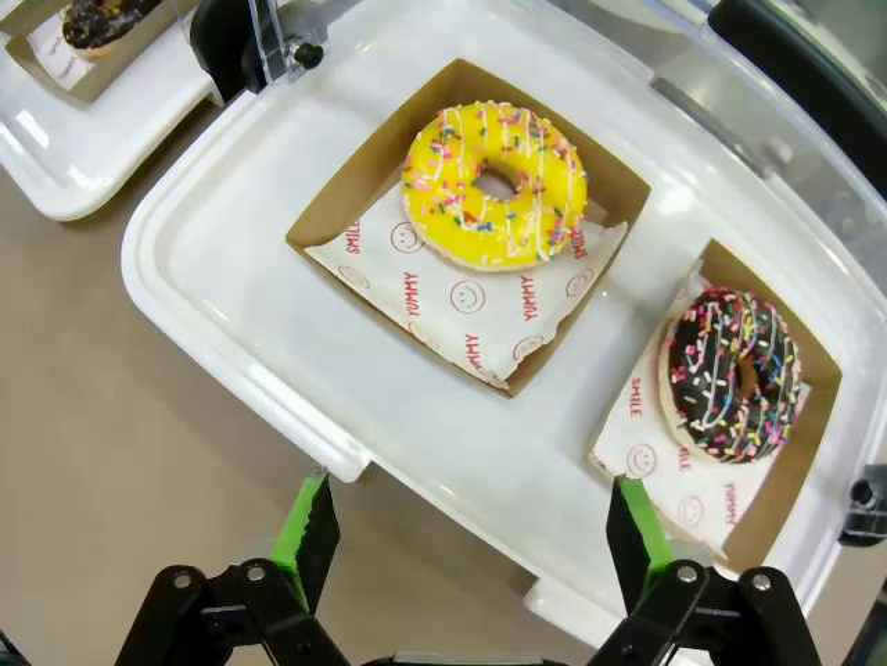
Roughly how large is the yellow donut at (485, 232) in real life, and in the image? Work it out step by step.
Actual size: about 8.8 cm
Edges: (413, 143), (571, 228)
Apparent size = sqrt((571 - 413)^2 + (228 - 143)^2) = 179 px
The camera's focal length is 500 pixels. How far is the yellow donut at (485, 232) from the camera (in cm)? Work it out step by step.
Depth = focal length * actual size / apparent size = 500 * 8.8 / 179 = 24.6 cm
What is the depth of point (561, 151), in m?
0.24
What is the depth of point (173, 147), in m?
0.26
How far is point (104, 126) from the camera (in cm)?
25.1
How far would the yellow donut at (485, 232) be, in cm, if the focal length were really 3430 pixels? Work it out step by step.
Depth = focal length * actual size / apparent size = 3430 * 8.8 / 179 = 168.6 cm
